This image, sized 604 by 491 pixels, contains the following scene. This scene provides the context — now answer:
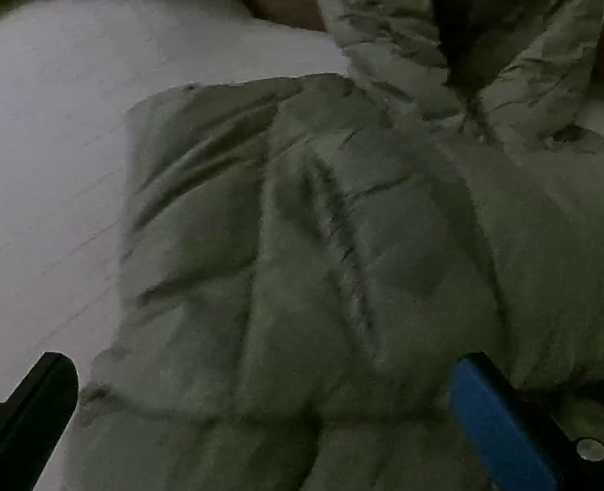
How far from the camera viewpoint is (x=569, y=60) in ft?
1.030

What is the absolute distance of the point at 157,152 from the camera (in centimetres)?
21.1

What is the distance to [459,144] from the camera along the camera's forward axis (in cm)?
26.7

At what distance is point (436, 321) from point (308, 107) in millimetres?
141

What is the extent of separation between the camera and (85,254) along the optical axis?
0.738ft

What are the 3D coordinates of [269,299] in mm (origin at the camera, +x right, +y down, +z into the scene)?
(-14, 23, 186)

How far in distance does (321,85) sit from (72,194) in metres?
0.185

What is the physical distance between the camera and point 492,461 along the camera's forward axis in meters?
0.084

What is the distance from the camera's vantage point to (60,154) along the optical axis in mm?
249

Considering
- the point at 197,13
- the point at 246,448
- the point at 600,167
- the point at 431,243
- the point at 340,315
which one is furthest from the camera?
the point at 197,13

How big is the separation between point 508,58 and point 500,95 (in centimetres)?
4.3

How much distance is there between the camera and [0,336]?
0.620 ft

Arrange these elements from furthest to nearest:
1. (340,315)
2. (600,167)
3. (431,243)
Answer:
(600,167), (431,243), (340,315)

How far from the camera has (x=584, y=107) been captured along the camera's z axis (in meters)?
0.422

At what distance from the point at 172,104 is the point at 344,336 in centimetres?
15.1

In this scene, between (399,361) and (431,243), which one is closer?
(399,361)

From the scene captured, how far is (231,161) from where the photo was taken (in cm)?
21.8

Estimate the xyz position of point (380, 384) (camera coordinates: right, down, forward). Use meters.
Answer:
(0.034, 0.059, 0.178)

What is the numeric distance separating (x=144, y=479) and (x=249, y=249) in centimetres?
11.0

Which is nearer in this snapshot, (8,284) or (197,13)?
(8,284)

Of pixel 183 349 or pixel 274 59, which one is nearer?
pixel 183 349

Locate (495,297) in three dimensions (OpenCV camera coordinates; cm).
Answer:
(9.9, 2.7, 21.0)

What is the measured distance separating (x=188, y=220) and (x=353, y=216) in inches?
3.15
